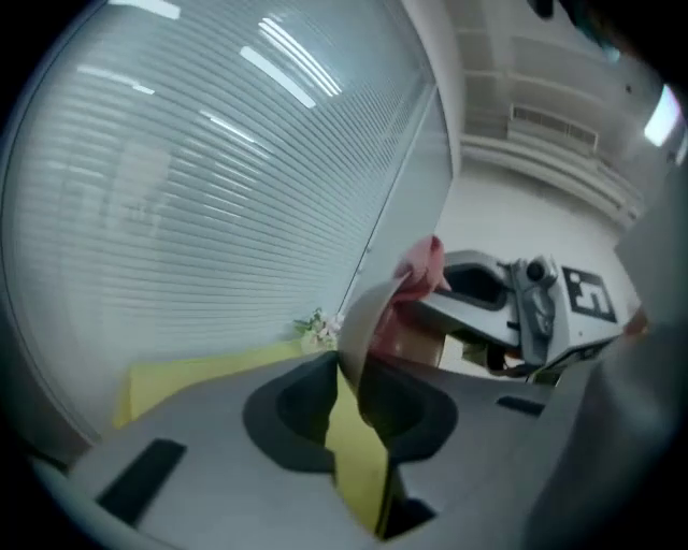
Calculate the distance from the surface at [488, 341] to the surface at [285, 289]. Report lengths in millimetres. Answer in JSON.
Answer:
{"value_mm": 488}
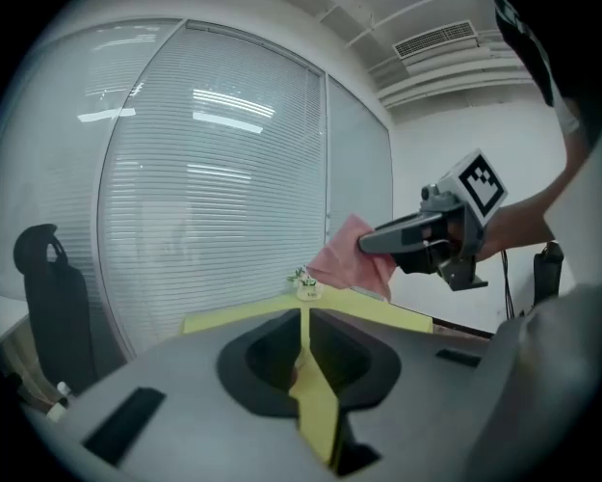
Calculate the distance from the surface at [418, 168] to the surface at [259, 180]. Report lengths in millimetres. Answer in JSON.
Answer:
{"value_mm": 1635}
